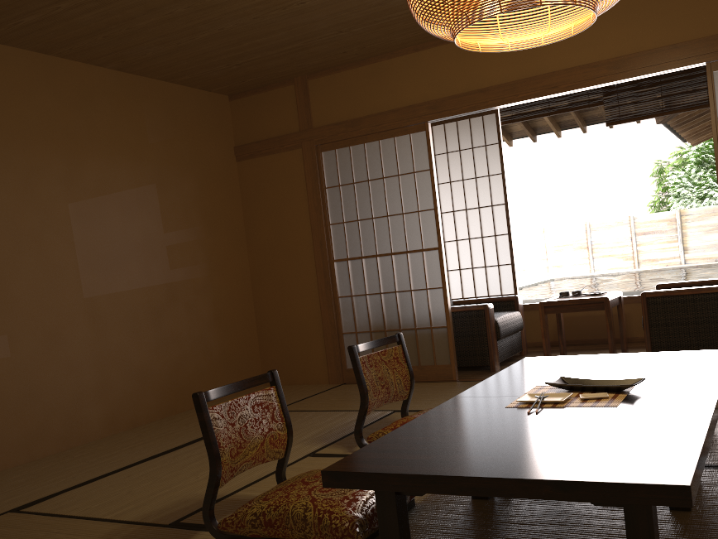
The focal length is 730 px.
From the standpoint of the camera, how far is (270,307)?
626 centimetres

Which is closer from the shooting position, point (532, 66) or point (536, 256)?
point (532, 66)

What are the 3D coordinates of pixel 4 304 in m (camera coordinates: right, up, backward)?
(-2.07, -0.20, -4.36)

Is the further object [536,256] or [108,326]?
[536,256]

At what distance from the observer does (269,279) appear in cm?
625

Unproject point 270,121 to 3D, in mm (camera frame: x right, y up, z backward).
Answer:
(-735, 1225, -6141)

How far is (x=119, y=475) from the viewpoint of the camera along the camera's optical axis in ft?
12.4

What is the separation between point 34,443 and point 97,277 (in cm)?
113

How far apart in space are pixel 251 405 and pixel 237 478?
742mm

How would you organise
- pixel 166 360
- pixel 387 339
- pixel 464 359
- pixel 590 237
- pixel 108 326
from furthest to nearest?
pixel 590 237
pixel 464 359
pixel 166 360
pixel 108 326
pixel 387 339

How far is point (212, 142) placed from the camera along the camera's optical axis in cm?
609

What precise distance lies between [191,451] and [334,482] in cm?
227

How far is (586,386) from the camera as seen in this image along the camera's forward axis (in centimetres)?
273

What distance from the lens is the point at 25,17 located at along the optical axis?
4154mm

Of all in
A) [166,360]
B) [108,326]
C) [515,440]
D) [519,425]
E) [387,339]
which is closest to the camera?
[515,440]

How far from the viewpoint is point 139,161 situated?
17.7ft

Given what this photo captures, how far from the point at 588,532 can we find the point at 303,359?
4.01m

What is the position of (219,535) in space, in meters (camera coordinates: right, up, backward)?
(-0.50, -0.95, -2.63)

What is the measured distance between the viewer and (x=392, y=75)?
5.56 m

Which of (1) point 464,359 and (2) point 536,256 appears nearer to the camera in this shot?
(1) point 464,359

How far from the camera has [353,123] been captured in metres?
5.73

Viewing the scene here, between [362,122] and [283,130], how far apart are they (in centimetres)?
76

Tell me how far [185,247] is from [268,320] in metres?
1.00
